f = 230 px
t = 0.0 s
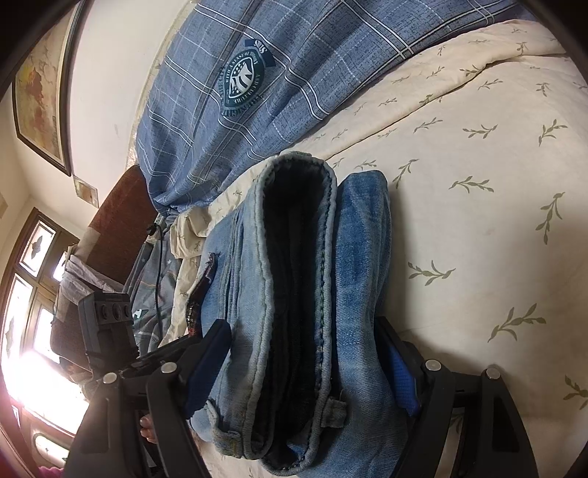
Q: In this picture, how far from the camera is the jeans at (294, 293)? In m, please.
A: 0.11
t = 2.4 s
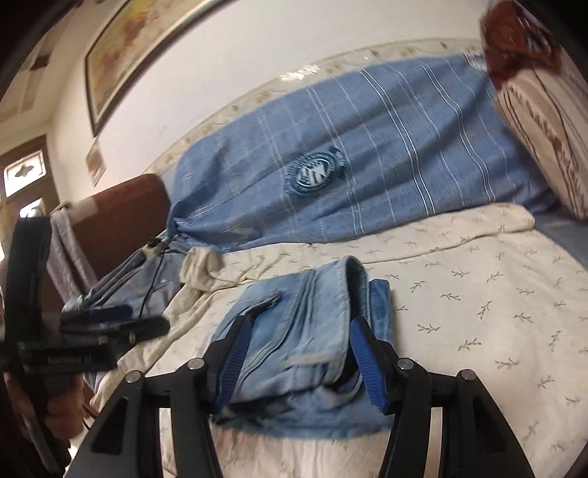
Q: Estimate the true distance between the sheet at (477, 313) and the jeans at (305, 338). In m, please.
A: 0.20
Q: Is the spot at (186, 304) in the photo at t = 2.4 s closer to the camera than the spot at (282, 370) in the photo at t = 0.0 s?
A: no
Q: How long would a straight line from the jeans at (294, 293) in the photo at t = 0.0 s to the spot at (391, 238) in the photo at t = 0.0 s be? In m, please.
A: 0.07
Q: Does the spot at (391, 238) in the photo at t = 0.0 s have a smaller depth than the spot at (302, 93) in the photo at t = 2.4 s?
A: yes
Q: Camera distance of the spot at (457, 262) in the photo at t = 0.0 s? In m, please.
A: 0.09
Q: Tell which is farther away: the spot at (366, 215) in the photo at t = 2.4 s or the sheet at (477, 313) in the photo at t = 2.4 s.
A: spot at (366, 215) in the photo at t = 2.4 s
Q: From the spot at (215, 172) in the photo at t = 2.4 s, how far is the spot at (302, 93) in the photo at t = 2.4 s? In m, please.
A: 0.35
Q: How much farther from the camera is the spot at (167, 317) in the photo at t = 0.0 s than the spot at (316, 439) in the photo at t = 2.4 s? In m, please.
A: 0.30
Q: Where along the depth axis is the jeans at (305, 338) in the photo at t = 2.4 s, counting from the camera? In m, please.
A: 0.21
